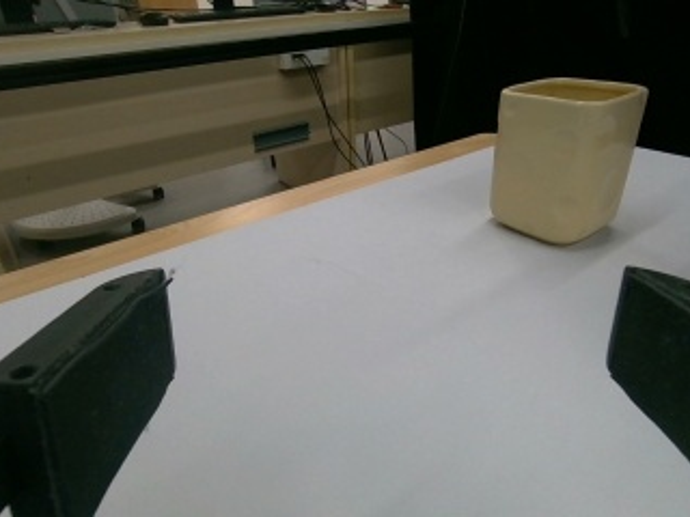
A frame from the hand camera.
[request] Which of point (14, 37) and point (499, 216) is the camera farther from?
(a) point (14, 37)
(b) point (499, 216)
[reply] a
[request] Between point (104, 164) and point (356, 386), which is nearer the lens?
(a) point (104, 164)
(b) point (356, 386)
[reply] b
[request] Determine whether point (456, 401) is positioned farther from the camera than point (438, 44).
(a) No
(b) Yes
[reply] a
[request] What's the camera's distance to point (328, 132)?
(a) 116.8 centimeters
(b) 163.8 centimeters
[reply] b
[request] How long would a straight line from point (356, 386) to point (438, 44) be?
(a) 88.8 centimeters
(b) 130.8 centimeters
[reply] b
